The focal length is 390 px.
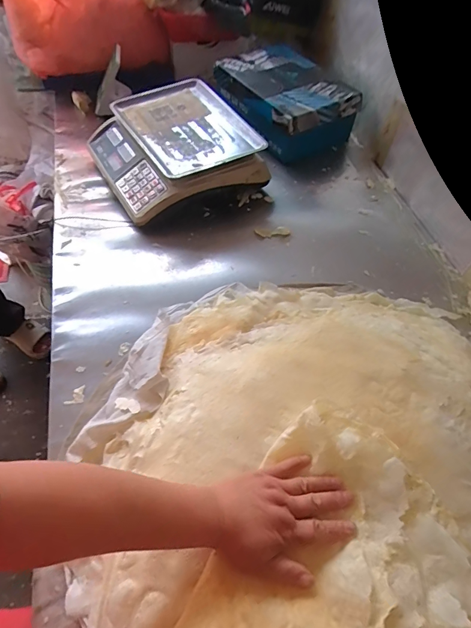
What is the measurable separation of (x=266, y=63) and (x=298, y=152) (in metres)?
0.292

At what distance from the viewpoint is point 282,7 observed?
1.154 m

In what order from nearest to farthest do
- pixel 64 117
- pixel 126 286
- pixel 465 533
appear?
pixel 465 533
pixel 126 286
pixel 64 117

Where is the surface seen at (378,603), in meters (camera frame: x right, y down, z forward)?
(0.142, 0.286, 0.383)

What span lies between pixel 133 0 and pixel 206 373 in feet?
3.582

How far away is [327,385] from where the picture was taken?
54.3cm

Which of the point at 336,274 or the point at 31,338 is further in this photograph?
the point at 31,338

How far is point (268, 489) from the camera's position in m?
0.439

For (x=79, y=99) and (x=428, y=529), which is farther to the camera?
(x=79, y=99)

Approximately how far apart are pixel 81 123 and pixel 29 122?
1.411 ft

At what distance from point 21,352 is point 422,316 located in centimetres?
143.4

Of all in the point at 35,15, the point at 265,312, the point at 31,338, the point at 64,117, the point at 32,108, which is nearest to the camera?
the point at 265,312

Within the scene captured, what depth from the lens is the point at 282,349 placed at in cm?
59.7

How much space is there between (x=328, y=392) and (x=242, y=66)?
92.6 centimetres

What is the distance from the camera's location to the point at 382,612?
0.378m

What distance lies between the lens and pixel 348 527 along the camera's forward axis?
434 millimetres

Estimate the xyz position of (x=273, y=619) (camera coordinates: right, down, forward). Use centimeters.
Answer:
(3.7, 30.0, 38.0)

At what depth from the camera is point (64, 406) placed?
1.970 ft

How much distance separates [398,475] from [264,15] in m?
1.283

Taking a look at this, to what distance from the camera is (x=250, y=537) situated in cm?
39.6

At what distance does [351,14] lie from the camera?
1.034 metres

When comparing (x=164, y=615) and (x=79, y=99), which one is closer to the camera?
(x=164, y=615)

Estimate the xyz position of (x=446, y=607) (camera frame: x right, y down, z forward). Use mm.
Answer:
(208, 290, 383)
